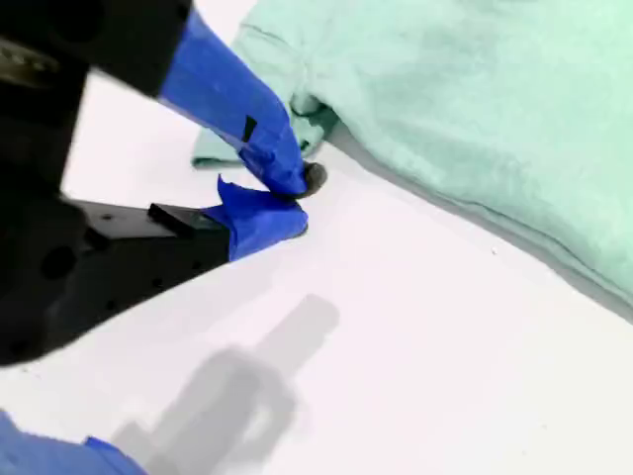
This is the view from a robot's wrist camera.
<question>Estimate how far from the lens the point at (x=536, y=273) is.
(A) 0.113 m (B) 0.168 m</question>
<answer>A</answer>
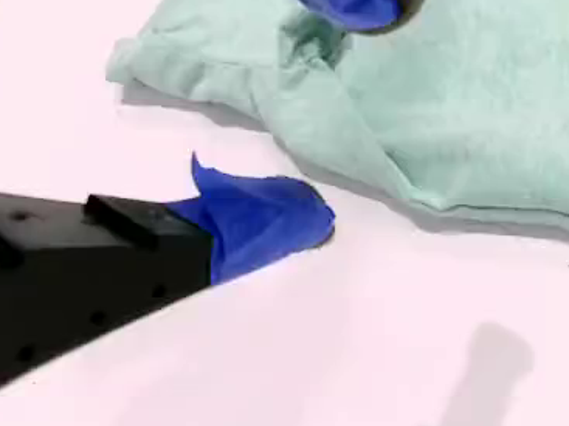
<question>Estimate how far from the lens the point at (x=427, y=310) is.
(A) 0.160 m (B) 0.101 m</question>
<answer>A</answer>
